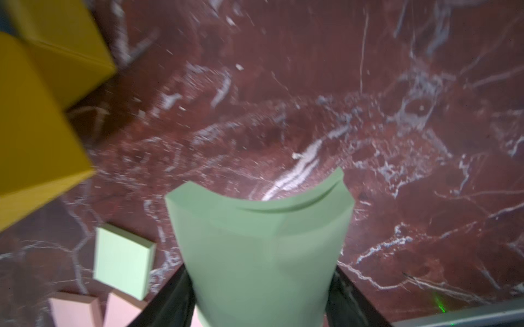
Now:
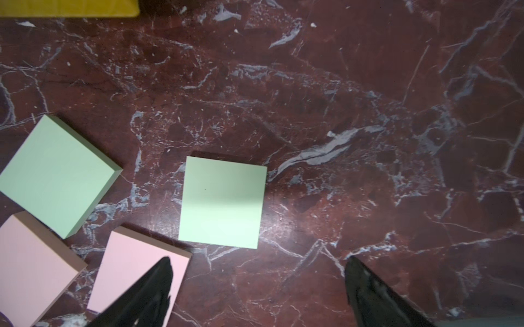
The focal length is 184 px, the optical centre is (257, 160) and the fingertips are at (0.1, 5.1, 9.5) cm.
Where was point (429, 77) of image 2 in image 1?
[383, 48]
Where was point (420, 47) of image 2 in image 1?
[359, 22]
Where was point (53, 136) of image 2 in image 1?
[108, 239]
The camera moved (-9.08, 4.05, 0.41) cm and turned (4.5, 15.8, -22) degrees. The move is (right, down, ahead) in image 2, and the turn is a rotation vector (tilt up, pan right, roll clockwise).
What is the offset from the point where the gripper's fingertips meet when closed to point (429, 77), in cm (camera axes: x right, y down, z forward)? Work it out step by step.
In image 1: (383, 48)
Lens distortion: small
With the camera's turn undone = (383, 48) rotated by (-4.5, -15.8, 22) degrees = (340, 118)
Parallax in x = 340 - 429 = -89 px
Pixels from centre = 340 - 257 = 83 px
Depth = (focal length * move right - pixels from centre * move ahead) / parallax = (184 * (-9.08) - 83 * 0.41) / (-89) = (-1670.72 - 34.03) / (-89) = -1704.75 / (-89) = 19.2 cm
Right of the camera ~ 18.0 cm
Down from the camera ~ -8.1 cm
Offset = (right, down, depth) - fingertips = (18.0, -8.1, 19.2) - (0.1, 5.1, 9.5) = (17.9, -13.2, 9.7) cm
If I closed now, would that point be between the fingertips? no
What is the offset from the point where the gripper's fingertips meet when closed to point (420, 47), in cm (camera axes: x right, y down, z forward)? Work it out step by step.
In image 1: (359, 22)
Lens distortion: small
With the camera's turn undone = (359, 22) rotated by (-4.5, -15.8, 22) degrees = (331, 89)
Parallax in x = 331 - 420 = -89 px
Pixels from centre = 331 - 257 = 74 px
Depth = (focal length * move right - pixels from centre * move ahead) / parallax = (184 * (-9.08) - 74 * 0.41) / (-89) = (-1670.72 - 30.34) / (-89) = -1701.06 / (-89) = 19.1 cm
Right of the camera ~ 17.0 cm
Down from the camera ~ -11.0 cm
Offset = (right, down, depth) - fingertips = (17.0, -11.0, 19.1) - (0.1, 5.1, 9.5) = (16.9, -16.1, 9.6) cm
If I closed now, would that point be between the fingertips? no
